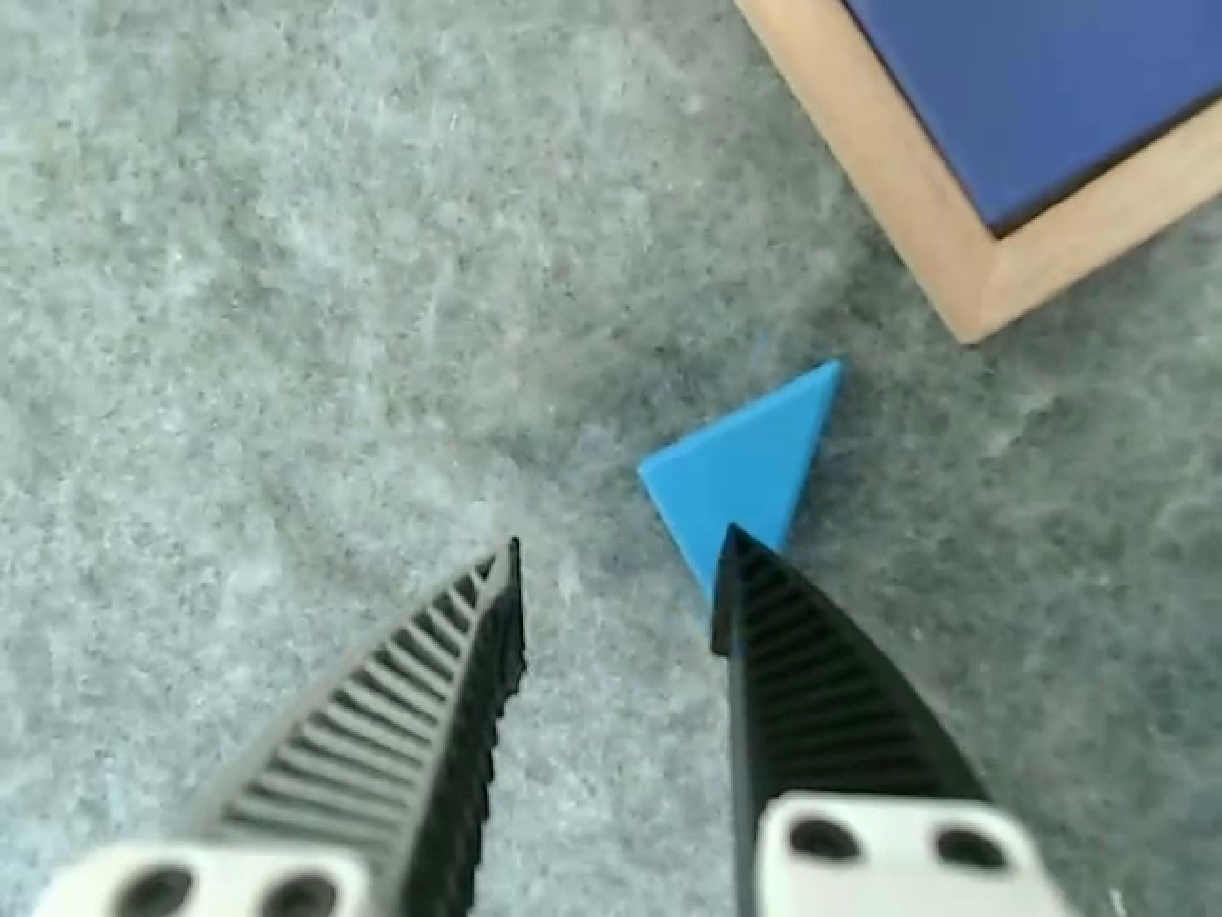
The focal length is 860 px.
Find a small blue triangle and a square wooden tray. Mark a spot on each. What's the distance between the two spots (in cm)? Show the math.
Small blue triangle: pixel (739, 469), depth ≈ 13.1 cm
Square wooden tray: pixel (982, 277), depth ≈ 12.3 cm
Gap in the image plane ≈ 4.3 cm
Depth gap = 13.1 - 12.3 = 0.8 cm
Total distance = √(gap in the image plane² + depth gap²) = √(4.3² + 0.8²) = 4.4 cm
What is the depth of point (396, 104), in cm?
14.5
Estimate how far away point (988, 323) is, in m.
0.123
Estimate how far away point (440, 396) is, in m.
0.148
